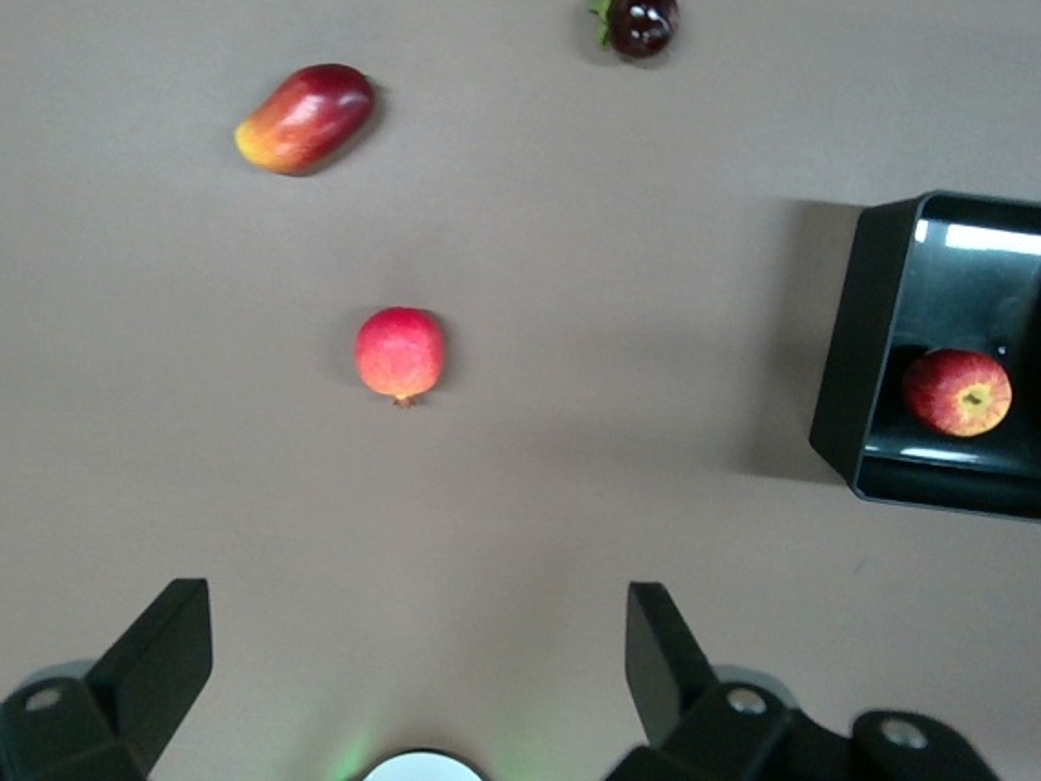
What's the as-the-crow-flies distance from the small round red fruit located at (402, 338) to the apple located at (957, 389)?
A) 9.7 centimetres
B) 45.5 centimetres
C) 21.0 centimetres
B) 45.5 centimetres
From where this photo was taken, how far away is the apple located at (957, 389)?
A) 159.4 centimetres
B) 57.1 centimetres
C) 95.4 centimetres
B) 57.1 centimetres
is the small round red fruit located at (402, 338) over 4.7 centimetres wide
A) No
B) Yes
B) Yes
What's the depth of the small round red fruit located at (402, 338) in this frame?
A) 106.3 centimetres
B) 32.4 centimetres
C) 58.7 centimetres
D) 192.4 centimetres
C) 58.7 centimetres
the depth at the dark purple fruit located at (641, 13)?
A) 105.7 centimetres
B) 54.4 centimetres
B) 54.4 centimetres
